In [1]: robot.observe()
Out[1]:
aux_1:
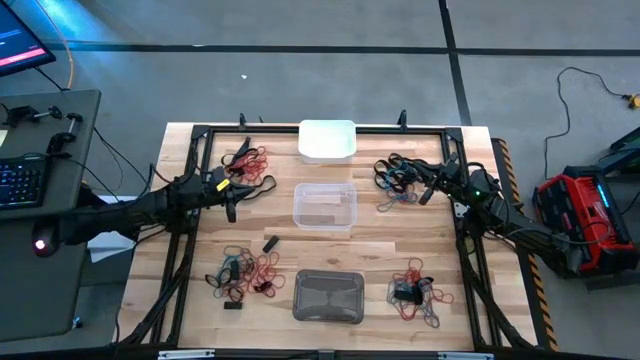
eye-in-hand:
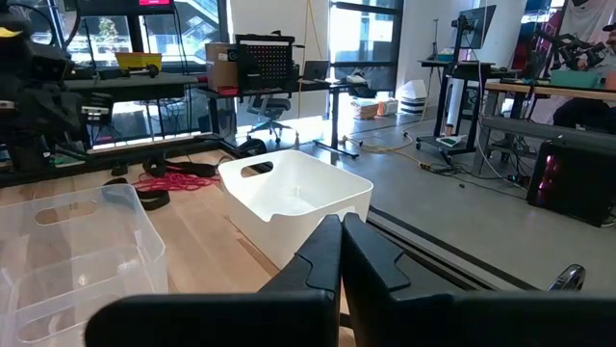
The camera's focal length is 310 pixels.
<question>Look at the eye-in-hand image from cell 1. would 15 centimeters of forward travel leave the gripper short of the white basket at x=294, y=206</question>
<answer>yep</answer>
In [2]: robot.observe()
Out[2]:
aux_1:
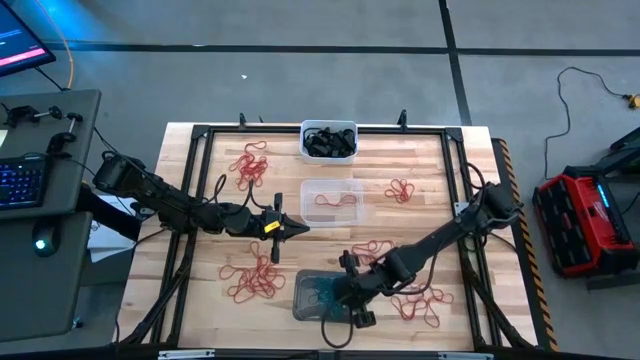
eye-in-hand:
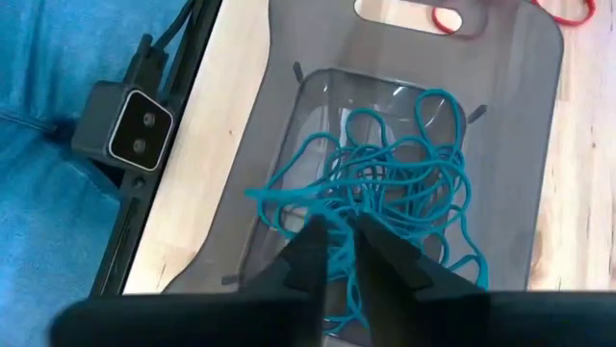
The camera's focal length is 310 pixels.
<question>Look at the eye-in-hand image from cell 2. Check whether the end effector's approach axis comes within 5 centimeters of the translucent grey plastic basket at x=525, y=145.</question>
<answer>nope</answer>
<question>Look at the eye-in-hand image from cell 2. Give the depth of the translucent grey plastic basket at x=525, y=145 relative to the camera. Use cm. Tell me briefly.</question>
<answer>The translucent grey plastic basket at x=525, y=145 sits about 21 centimeters away.</answer>
